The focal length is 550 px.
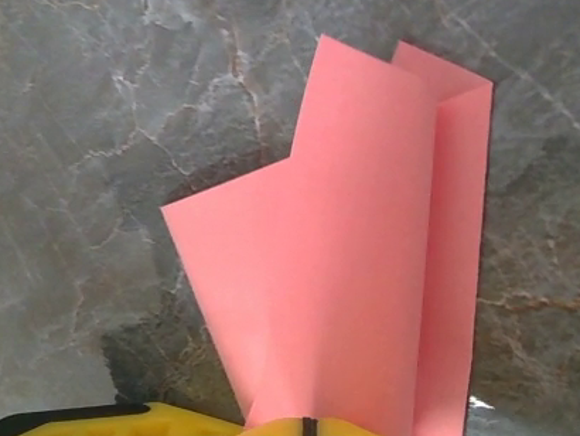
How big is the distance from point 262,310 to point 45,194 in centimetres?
7.6

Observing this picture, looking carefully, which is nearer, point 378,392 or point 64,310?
point 378,392

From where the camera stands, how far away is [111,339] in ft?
0.513

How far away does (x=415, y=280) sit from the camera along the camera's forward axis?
9.0cm

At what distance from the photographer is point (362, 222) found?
92 millimetres

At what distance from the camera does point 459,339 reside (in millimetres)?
93

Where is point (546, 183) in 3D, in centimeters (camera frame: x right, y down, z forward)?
(3.7, -0.5, 7.8)

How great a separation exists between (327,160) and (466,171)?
0.024 meters

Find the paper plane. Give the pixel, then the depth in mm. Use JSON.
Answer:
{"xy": [350, 271], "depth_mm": 95}

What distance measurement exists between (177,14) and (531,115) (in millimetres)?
69

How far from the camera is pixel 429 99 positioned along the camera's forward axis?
0.276ft

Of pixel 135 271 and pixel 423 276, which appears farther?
pixel 135 271

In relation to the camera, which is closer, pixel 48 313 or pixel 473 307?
pixel 473 307

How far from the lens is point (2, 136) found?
158 millimetres

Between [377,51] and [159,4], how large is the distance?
48mm

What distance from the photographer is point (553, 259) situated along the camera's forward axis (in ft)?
0.263

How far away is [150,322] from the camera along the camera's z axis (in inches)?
5.64

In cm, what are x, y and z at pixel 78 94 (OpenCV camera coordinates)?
(-5.0, -2.9, 13.3)
